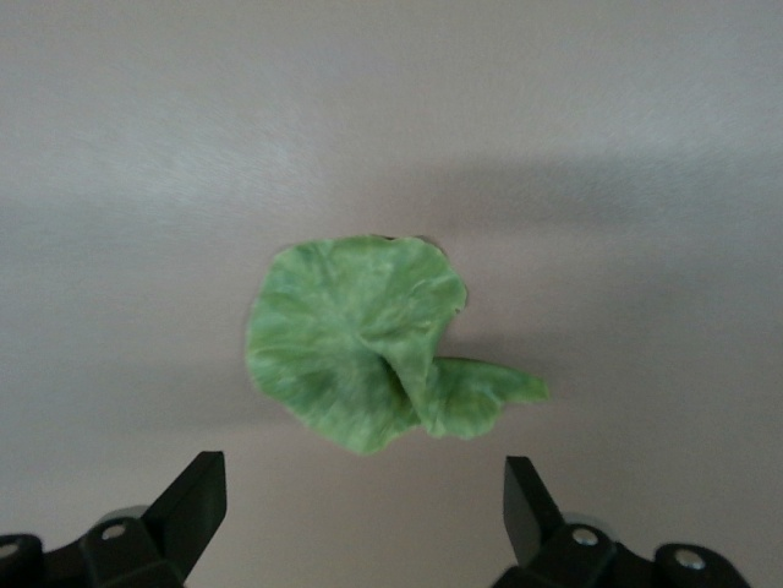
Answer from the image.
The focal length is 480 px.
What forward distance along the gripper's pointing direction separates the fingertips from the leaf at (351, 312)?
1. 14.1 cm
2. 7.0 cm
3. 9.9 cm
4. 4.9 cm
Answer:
2.
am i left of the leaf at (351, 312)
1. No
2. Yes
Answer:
1.
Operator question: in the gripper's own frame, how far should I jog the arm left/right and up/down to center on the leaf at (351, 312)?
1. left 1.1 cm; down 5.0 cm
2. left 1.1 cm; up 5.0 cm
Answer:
2.
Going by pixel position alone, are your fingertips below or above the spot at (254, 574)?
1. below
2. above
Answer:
2.
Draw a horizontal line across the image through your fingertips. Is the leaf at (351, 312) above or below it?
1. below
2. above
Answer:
2.
